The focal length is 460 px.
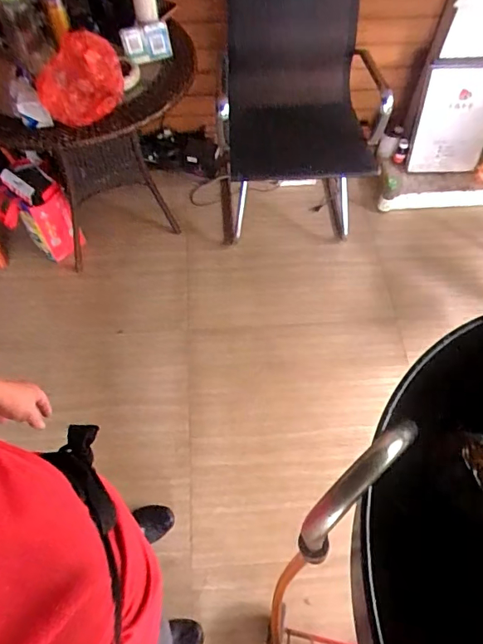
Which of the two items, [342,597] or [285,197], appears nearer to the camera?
[342,597]

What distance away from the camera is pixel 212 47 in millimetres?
1658

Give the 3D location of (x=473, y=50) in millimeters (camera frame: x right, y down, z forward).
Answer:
(936, -1097, 1874)

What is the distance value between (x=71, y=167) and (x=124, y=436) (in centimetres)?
95.3

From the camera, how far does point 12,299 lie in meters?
1.763

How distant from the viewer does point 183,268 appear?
1.864m

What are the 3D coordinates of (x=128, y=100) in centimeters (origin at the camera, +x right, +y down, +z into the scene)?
(-30.3, -59.4, 124.2)

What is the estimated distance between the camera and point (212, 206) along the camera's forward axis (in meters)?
1.969

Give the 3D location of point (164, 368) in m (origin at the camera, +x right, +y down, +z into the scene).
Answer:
(-0.277, 0.166, 1.677)

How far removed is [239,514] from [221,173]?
53.92 inches

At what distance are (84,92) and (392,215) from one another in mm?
1404

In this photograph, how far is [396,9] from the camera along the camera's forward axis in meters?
1.675

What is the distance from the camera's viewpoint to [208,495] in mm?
1452

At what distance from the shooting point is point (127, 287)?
180.4 cm

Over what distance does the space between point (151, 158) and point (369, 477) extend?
2.031 meters

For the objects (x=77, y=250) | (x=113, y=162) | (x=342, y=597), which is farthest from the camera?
(x=77, y=250)

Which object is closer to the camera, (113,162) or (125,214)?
(113,162)

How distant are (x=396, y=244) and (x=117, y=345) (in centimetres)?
120.9

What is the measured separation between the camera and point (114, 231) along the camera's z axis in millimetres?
1839

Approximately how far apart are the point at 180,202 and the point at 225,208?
0.631 feet

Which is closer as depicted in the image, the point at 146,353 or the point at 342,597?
the point at 342,597

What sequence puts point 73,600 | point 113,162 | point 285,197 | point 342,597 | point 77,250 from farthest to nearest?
point 285,197 → point 77,250 → point 113,162 → point 342,597 → point 73,600

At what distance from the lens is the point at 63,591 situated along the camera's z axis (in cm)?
32.6
